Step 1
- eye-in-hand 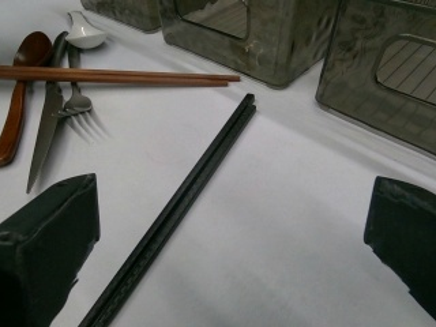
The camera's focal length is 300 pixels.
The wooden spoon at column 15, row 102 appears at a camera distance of 23.7 centimeters.
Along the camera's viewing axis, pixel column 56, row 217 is 6.5 centimeters out.
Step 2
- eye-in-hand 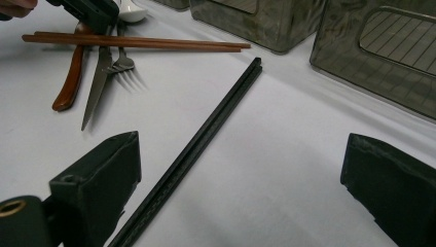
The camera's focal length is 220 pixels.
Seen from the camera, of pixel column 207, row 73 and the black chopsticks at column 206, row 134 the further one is pixel column 207, row 73.
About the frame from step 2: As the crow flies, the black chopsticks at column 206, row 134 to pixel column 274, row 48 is 12.0 centimeters.
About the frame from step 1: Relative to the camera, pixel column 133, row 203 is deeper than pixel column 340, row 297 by 4.0 centimeters.
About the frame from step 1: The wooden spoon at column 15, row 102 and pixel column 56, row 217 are 22.7 centimeters apart.
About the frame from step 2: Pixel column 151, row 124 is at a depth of 18.1 centimeters.
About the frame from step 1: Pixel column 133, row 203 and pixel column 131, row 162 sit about 3.4 centimeters from each other.
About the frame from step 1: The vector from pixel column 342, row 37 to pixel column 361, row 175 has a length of 8.2 centimeters.
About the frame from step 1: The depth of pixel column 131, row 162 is 19.5 centimeters.
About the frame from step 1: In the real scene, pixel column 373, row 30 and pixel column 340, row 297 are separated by 13.8 centimeters, point to point.
